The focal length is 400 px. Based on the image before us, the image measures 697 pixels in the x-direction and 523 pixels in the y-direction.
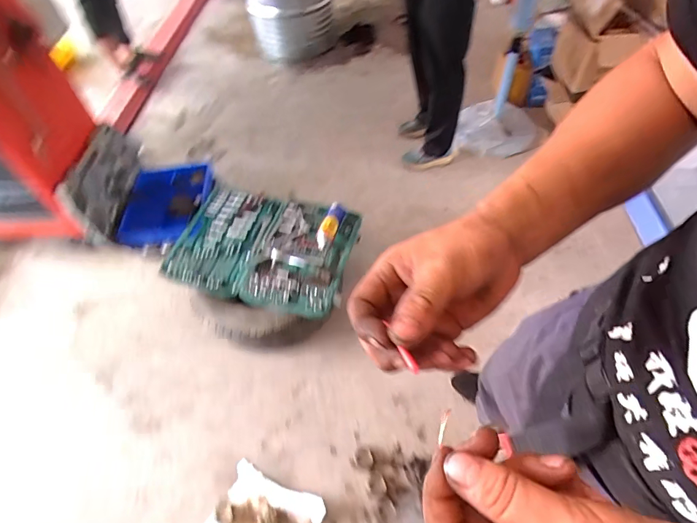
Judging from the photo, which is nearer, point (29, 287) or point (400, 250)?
point (400, 250)

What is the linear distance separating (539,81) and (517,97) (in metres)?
0.127

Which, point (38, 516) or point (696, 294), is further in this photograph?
point (38, 516)

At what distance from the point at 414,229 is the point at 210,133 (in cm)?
169.0

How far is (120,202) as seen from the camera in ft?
5.700

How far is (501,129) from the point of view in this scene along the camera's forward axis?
2.067 metres

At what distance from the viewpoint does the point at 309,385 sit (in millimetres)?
1344

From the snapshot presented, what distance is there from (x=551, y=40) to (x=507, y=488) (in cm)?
257.1

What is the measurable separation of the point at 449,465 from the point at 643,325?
0.204 metres

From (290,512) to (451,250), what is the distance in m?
1.157

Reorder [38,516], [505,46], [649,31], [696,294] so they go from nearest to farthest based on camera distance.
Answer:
[696,294], [38,516], [649,31], [505,46]

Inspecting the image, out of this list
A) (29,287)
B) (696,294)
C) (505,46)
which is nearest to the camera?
(696,294)

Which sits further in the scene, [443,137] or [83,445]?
[443,137]

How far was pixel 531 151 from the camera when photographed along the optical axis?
6.747ft

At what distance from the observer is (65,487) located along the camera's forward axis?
4.037 ft

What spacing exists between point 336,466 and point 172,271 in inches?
33.78

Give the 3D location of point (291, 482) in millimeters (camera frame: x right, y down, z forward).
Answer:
(-169, 655, 1179)

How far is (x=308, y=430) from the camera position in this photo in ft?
4.205

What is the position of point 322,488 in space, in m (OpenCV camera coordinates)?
(-0.076, 0.666, 1.164)

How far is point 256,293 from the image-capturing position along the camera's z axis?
4.447 feet

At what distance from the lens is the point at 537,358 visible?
56.0 cm

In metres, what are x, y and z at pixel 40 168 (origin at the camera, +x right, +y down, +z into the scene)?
(-1.124, -0.340, 1.451)

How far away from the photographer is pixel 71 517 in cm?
118.9
